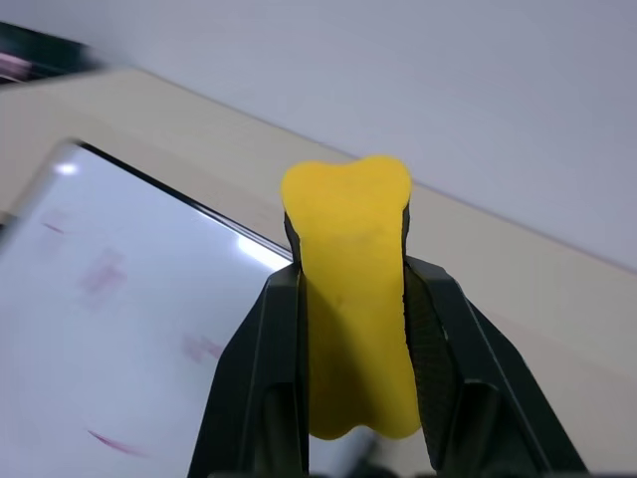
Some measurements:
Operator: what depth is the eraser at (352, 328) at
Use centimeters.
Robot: 8.8 centimeters
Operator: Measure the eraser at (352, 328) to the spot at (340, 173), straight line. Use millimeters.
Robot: 38 millimeters
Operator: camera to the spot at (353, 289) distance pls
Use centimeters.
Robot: 8.9 centimeters
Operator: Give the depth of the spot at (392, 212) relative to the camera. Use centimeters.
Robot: 9.6 centimeters
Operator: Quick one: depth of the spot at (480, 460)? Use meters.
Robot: 0.065 meters
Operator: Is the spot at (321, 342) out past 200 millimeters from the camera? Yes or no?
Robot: no
